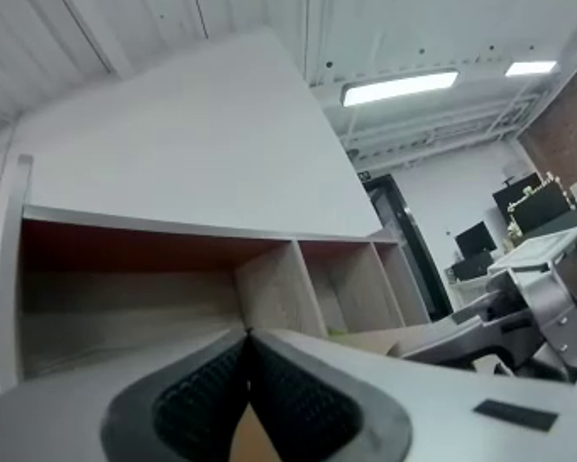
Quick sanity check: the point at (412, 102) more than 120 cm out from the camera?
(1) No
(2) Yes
2
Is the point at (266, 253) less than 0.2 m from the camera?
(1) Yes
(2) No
2
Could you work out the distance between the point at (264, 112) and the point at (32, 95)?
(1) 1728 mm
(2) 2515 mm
1
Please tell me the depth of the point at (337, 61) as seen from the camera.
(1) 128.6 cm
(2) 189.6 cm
2
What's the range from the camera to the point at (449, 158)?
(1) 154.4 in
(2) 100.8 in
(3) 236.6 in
1
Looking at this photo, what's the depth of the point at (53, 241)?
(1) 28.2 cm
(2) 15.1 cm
2
